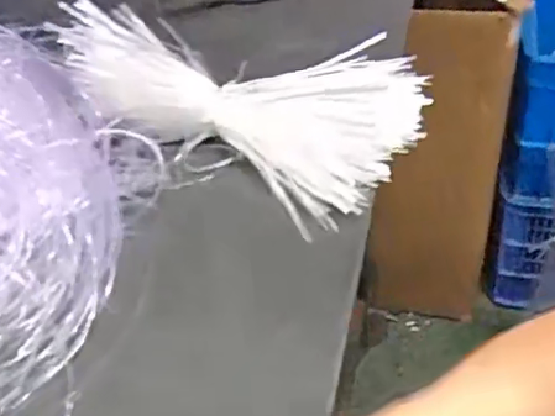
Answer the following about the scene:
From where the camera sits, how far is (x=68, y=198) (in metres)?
0.671

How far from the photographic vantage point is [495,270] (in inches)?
60.53

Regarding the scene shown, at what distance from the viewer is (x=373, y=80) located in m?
0.793

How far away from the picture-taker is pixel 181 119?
2.599ft

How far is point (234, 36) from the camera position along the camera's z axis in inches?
44.40

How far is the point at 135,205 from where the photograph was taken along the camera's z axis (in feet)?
2.283

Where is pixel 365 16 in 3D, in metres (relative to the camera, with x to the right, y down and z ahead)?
(0.154, -0.336, 1.231)

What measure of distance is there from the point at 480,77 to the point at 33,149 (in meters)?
0.826

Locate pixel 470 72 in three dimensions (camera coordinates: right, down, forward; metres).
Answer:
(0.332, -0.234, 1.205)

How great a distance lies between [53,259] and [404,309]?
1059 millimetres

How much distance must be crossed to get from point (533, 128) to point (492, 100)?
91 mm

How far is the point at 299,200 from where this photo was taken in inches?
28.15

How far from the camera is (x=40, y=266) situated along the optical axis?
62.3cm

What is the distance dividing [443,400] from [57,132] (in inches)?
19.75

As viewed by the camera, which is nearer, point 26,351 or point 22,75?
point 26,351

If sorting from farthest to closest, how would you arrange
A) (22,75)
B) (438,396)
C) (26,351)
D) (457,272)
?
(457,272)
(22,75)
(26,351)
(438,396)

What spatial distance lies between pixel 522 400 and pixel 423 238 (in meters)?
1.120

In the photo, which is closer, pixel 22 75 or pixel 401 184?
pixel 22 75

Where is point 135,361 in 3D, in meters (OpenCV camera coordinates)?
(-0.116, 0.125, 0.579)

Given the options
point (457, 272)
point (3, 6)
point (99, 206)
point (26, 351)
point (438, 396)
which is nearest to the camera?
point (438, 396)

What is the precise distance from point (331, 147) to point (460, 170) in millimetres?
748

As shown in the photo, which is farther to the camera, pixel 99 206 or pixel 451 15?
pixel 451 15

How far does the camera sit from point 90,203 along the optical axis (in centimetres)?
67.9
